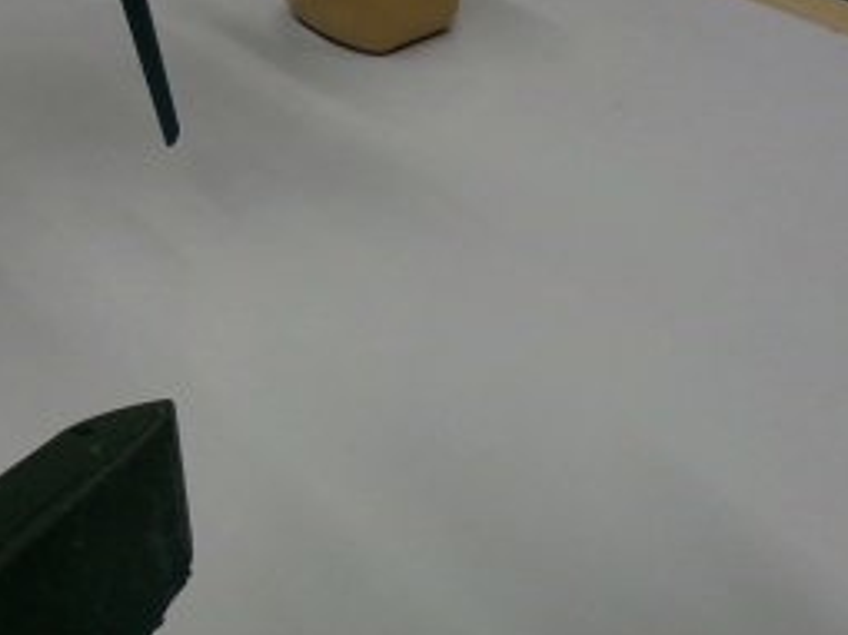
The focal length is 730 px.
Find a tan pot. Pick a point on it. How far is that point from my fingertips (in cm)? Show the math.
Where the fingertips would meet: pixel (531, 423), depth ≈ 11.2 cm
Tan pot: pixel (374, 18), depth ≈ 29.9 cm
Ahead = object depth - fingertip depth = 29.9 - 11.2 = 18.7 cm
Right of the fingertips ≈ -5.0 cm
Down from the fingertips ≈ -15.7 cm
Total distance = sqrt(ahead^2 + right^2 + down^2) = sqrt(18.7^2 + (-5.0)^2 + (-15.7)^2) = 24.9 cm
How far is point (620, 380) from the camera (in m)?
0.193
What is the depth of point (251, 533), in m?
0.159
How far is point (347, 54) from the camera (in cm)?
31.5
